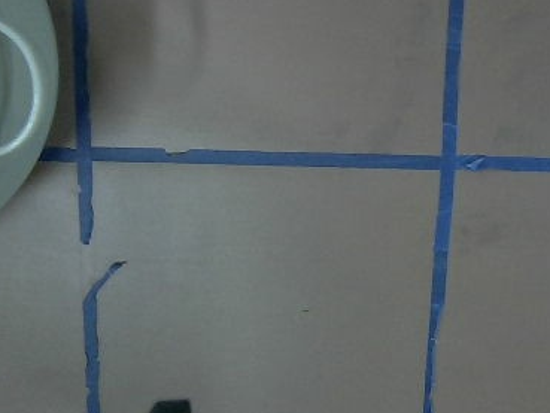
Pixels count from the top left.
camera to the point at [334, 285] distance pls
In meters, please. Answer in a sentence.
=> Looking through the camera, the point at [334, 285] is about 0.483 meters away.
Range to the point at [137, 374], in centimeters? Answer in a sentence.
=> The point at [137, 374] appears at a camera distance of 51.6 centimeters.
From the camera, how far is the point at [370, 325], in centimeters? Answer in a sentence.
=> From the viewpoint of this photo, the point at [370, 325] is 48.8 centimeters away.
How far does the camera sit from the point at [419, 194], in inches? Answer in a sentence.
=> The distance from the camera to the point at [419, 194] is 18.1 inches.
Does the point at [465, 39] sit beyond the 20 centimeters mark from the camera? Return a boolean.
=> true
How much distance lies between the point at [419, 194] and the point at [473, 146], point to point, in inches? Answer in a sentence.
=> The vector from the point at [419, 194] to the point at [473, 146] has a length of 1.9 inches.
